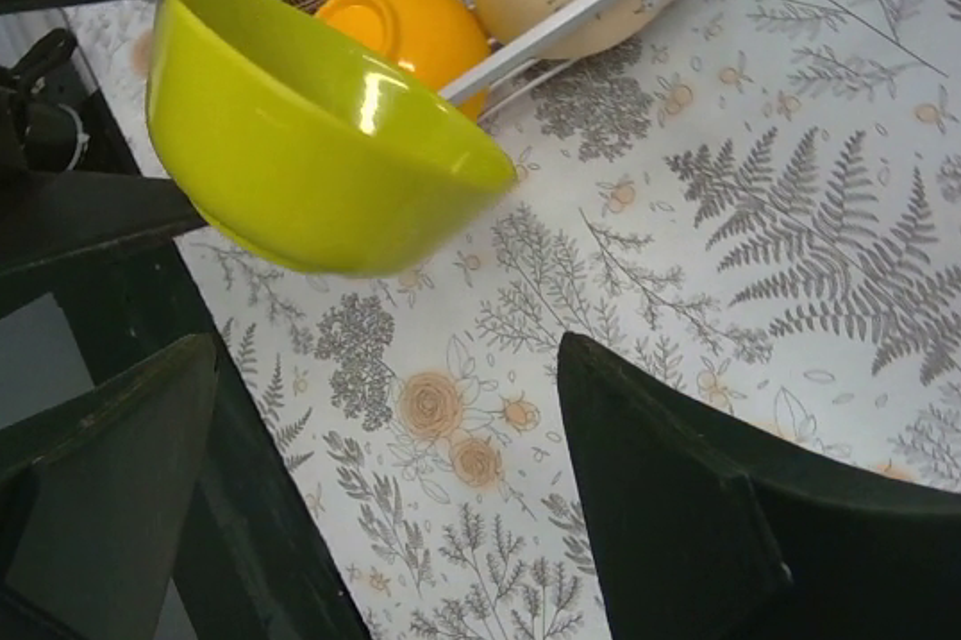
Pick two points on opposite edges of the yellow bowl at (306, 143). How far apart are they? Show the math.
Physical size ≈ 8.3 cm
Edges: (153, 55), (449, 235)
Size in pixels = √((449 - 153)² + (235 - 55)²) = 346 px
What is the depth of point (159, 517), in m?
0.114
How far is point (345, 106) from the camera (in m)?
0.236
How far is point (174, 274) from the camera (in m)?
0.518
